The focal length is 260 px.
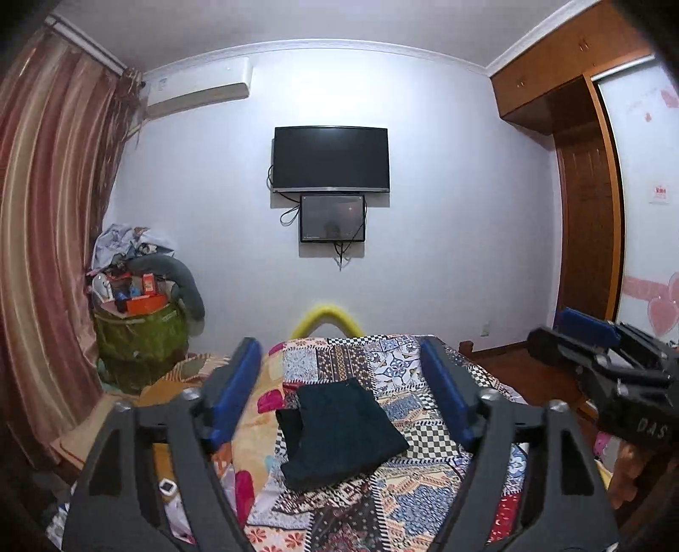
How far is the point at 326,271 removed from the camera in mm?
1641

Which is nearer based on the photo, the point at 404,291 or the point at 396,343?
the point at 396,343

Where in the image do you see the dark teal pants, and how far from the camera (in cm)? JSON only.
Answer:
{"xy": [342, 431], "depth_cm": 49.2}

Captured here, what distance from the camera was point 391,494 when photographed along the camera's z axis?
0.326 meters

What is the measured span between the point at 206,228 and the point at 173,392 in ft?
3.723

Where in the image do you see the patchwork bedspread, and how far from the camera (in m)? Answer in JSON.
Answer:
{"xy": [408, 370], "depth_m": 0.823}

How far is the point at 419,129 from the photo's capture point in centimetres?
155.2

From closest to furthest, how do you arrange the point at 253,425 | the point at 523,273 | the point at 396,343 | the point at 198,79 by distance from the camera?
the point at 253,425 → the point at 396,343 → the point at 198,79 → the point at 523,273

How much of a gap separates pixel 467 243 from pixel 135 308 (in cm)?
216.6

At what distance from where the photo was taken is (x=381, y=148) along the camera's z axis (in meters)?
1.487

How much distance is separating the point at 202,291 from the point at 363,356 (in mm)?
1222

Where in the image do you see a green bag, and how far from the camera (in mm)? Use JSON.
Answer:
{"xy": [140, 335], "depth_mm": 1122}

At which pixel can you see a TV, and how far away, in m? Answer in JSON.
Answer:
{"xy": [332, 159], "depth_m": 1.470}

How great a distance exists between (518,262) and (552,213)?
2.157ft

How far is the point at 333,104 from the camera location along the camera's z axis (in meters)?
1.478

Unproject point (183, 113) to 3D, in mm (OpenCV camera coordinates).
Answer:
(-1147, -1176, 1376)

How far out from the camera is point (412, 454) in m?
0.438

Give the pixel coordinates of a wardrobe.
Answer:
(590, 237)

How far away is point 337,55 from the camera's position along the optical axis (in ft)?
4.630

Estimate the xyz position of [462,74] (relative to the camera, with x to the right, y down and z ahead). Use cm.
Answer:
(101.0, -165.6, 150.2)

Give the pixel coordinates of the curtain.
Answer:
[38,237]

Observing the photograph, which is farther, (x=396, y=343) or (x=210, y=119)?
(x=210, y=119)

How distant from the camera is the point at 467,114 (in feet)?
5.118
